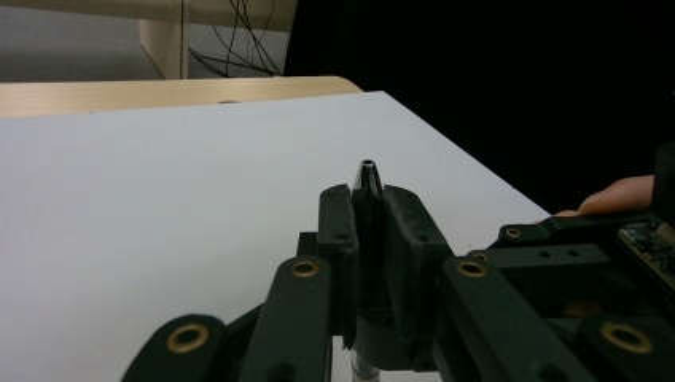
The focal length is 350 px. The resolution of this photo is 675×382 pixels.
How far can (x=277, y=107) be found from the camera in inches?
16.62

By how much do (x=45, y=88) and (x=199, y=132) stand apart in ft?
0.567

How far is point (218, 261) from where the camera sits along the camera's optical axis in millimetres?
236

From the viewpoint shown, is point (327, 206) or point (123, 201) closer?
point (327, 206)

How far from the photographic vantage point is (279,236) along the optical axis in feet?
0.884

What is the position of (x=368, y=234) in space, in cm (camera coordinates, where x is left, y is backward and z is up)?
(-1.0, -10.0, -1.3)

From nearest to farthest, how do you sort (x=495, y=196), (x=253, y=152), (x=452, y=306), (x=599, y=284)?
(x=452, y=306), (x=599, y=284), (x=253, y=152), (x=495, y=196)

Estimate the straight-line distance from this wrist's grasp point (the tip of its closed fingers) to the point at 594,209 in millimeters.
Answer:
105

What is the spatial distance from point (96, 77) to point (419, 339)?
1.870 metres

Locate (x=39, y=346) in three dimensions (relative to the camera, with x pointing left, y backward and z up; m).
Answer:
(0.146, -0.169, -0.077)

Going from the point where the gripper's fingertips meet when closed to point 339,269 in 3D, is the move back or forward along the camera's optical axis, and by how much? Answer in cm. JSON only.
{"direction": "back", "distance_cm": 3.5}

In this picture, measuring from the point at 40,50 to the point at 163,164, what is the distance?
1.824 m

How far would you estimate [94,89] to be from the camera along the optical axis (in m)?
0.375

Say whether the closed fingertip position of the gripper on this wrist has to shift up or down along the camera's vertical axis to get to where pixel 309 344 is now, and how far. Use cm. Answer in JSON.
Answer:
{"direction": "down", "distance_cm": 1.6}

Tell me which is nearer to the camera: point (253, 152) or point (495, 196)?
point (253, 152)

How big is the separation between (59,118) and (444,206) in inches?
14.59

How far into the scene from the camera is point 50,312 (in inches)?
7.12

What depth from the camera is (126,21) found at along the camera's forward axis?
80.54 inches

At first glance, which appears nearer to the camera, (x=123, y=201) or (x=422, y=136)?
(x=123, y=201)

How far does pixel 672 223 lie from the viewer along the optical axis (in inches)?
5.09

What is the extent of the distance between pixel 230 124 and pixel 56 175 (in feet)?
0.522

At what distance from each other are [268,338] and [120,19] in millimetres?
2572

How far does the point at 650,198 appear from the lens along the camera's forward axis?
14.0 cm

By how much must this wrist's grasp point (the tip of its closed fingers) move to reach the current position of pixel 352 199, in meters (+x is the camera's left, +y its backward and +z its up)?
(0.005, 0.004, 0.004)

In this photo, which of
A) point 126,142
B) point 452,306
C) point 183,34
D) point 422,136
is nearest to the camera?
point 452,306

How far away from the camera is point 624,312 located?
0.383 ft

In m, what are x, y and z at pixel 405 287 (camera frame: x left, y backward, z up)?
(-0.016, -0.080, -0.022)
